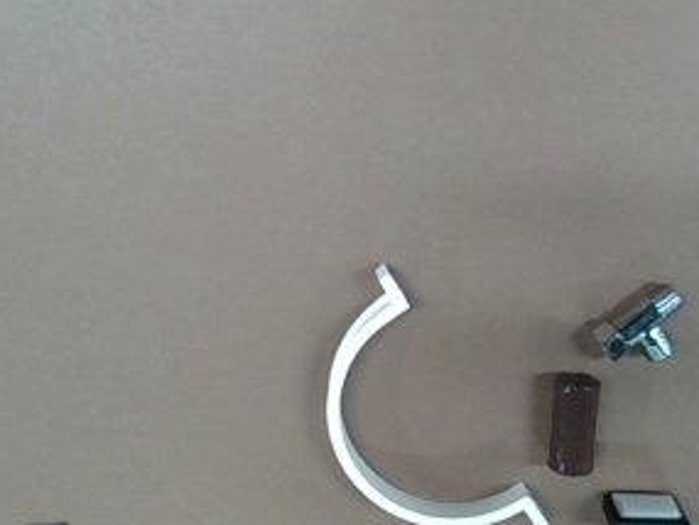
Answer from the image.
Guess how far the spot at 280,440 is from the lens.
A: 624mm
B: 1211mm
A: 624mm
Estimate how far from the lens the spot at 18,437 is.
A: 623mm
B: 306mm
A: 623mm
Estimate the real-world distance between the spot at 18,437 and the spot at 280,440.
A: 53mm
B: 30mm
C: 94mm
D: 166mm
D: 166mm
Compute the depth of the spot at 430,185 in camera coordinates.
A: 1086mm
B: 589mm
B: 589mm
